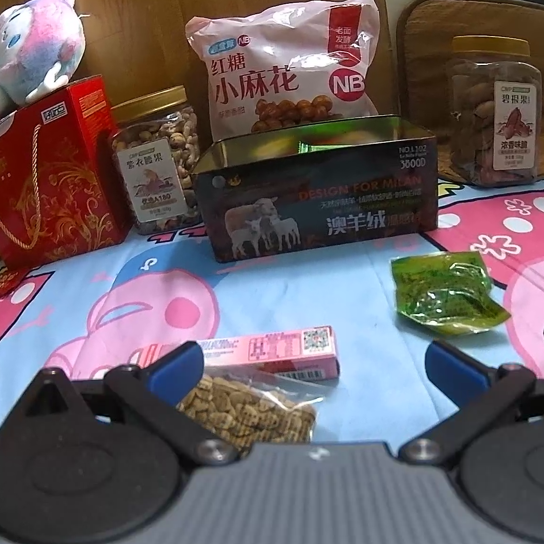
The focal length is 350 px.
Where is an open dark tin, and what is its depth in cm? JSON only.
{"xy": [319, 201], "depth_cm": 28.5}
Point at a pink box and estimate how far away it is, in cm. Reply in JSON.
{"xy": [272, 352], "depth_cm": 18.7}
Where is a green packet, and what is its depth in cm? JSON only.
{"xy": [445, 296], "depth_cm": 21.9}
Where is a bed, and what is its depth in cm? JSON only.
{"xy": [310, 287], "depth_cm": 26.5}
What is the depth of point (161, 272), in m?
0.308
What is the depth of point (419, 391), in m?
0.179
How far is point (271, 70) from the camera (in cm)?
35.6
